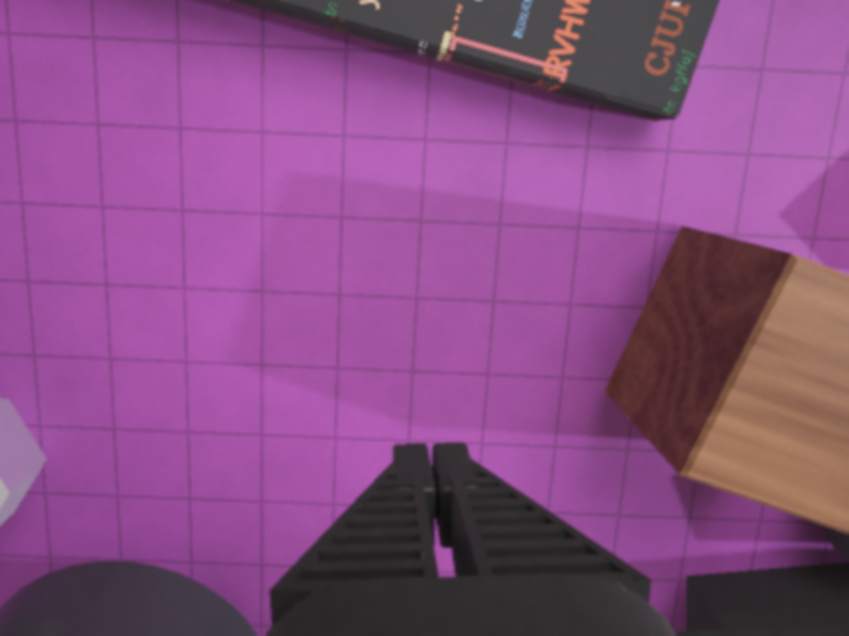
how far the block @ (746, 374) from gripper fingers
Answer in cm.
7.1 centimetres
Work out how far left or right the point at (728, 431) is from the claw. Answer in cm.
6.6 centimetres right
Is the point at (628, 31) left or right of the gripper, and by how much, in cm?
5.2 centimetres right
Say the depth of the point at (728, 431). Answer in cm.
14.1 centimetres
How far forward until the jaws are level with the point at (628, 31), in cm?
5.0 centimetres
